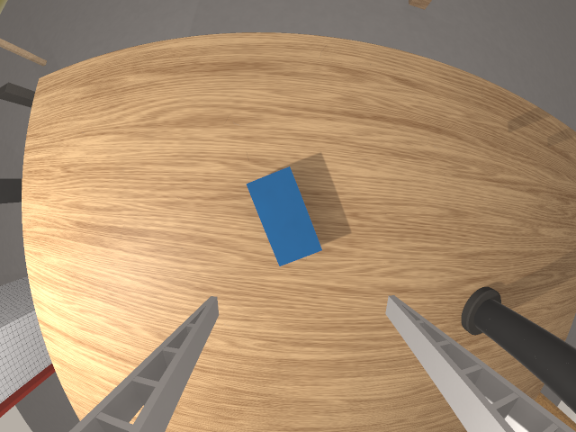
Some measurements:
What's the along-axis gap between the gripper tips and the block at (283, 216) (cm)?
18.5 cm.
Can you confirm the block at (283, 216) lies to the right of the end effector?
No.
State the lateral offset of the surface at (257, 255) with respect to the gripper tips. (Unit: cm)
Left 4.7 cm.
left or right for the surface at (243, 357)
Left.
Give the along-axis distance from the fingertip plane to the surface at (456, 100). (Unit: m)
0.220 m.
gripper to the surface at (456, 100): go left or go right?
Right.
